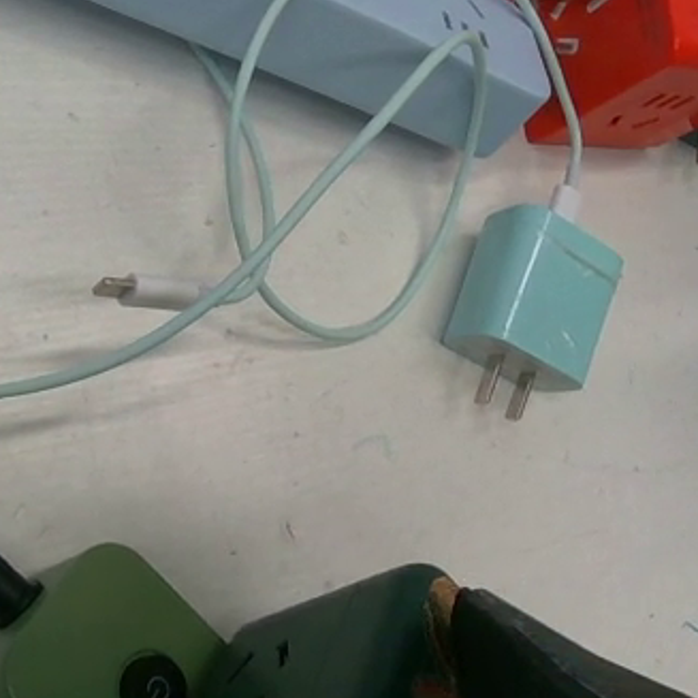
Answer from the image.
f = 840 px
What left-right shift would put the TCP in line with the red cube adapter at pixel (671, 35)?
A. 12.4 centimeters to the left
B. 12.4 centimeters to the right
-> B
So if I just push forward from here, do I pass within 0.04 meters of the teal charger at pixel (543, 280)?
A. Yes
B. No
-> B
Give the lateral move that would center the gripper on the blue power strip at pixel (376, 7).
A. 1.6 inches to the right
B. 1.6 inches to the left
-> A
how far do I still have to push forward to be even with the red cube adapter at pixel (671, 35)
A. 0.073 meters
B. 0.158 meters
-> B
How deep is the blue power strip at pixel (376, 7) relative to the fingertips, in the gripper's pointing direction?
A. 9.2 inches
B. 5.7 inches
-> B
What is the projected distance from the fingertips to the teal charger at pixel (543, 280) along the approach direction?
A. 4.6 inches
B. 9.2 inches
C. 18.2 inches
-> A
